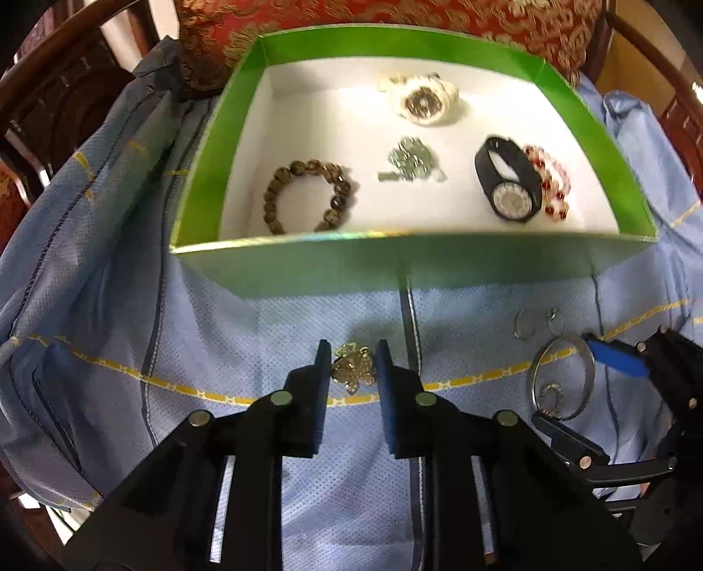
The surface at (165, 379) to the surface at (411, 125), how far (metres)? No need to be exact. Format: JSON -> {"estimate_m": 0.26}
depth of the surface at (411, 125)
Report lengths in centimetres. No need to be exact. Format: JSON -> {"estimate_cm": 19}
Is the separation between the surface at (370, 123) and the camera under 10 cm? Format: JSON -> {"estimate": false}
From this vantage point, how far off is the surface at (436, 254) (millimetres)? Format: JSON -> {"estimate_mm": 103}
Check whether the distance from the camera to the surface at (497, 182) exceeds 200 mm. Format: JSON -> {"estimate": false}
